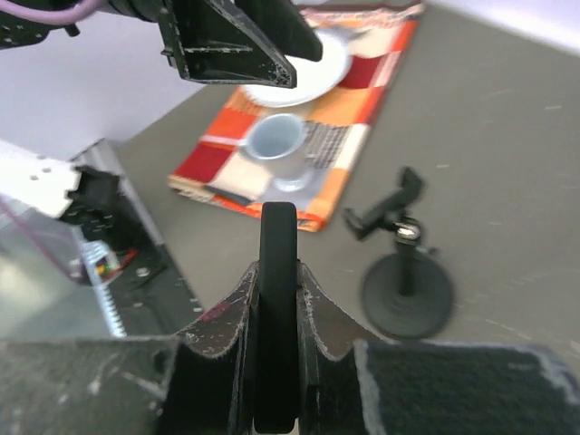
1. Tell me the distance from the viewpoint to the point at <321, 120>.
62.9 centimeters
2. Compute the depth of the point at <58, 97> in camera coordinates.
68.8 centimeters
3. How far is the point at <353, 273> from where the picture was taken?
47.6 centimeters
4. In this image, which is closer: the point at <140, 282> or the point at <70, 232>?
the point at <140, 282>
